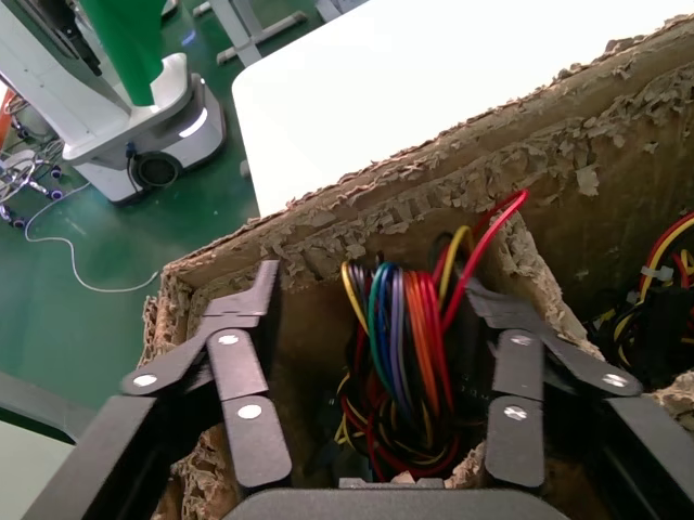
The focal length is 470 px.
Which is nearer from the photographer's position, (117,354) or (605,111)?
(605,111)

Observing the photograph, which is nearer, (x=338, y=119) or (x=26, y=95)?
(x=338, y=119)

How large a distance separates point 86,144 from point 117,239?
434mm

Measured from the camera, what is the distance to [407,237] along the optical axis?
0.597ft

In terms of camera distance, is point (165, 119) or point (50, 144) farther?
point (50, 144)

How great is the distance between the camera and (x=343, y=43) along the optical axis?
819mm

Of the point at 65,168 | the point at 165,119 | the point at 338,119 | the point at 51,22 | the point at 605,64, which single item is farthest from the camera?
the point at 65,168

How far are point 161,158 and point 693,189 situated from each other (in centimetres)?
203.6

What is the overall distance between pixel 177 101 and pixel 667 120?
1.893m

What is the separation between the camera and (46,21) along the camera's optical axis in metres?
1.341

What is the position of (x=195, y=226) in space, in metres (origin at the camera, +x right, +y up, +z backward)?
(-0.612, 0.133, -1.894)

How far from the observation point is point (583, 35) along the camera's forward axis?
0.597 metres

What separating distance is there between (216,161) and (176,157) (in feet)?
0.563

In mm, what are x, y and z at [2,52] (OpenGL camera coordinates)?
(-1146, 692, -1533)

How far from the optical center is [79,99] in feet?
5.662

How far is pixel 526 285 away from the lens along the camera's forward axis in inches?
6.35

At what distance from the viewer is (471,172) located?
0.560 ft

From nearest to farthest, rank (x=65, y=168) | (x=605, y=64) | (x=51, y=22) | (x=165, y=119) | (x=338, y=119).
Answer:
(x=605, y=64), (x=338, y=119), (x=51, y=22), (x=165, y=119), (x=65, y=168)

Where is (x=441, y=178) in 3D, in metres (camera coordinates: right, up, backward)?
(0.034, 0.029, -0.171)

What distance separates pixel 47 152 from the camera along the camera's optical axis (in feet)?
9.387

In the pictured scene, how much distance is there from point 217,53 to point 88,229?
128.0cm

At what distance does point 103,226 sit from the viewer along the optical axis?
2195mm

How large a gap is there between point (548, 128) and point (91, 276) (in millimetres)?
2203
